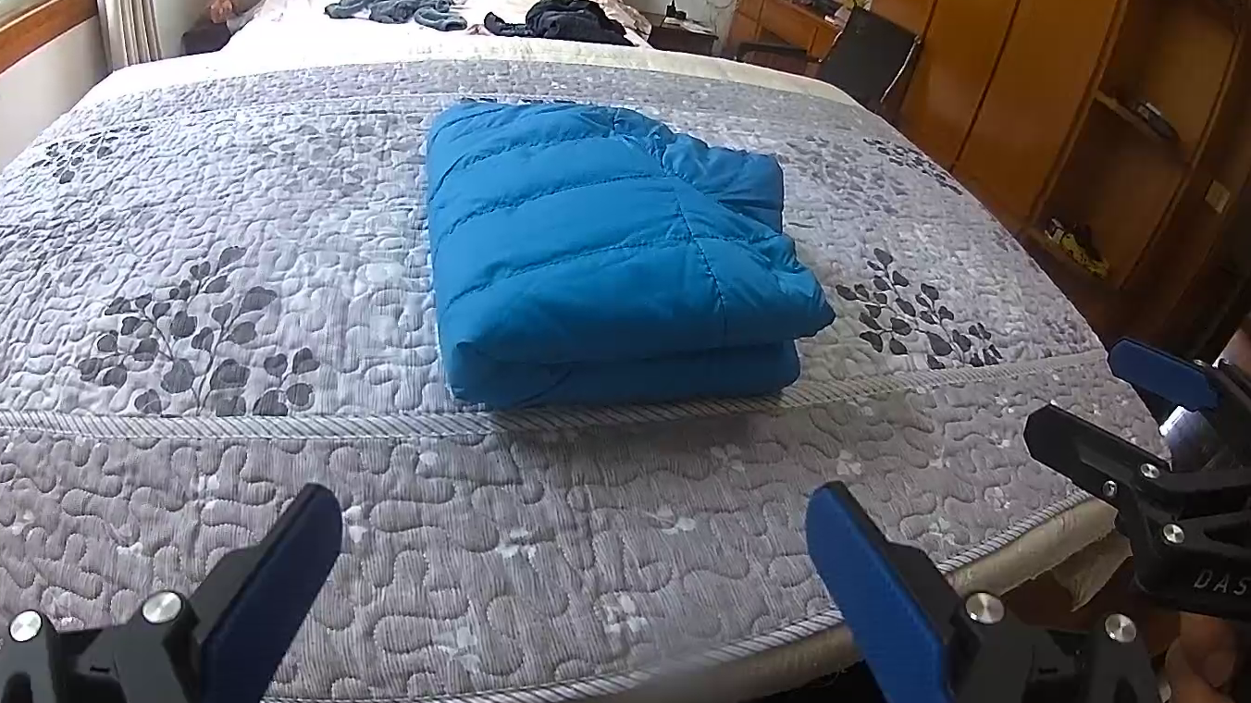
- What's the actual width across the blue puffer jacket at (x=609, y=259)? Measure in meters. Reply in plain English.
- Side to side, the width of the blue puffer jacket at (x=609, y=259) is about 0.223 m.
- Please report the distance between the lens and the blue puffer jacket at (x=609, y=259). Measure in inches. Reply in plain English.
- In camera coordinates, the blue puffer jacket at (x=609, y=259) has a depth of 12.0 in.
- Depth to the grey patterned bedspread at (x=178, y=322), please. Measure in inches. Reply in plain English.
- The grey patterned bedspread at (x=178, y=322) sits 13.0 in from the camera.
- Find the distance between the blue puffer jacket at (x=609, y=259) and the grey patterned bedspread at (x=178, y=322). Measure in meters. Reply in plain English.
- Taking depth into account, the blue puffer jacket at (x=609, y=259) and the grey patterned bedspread at (x=178, y=322) are 0.302 m apart.
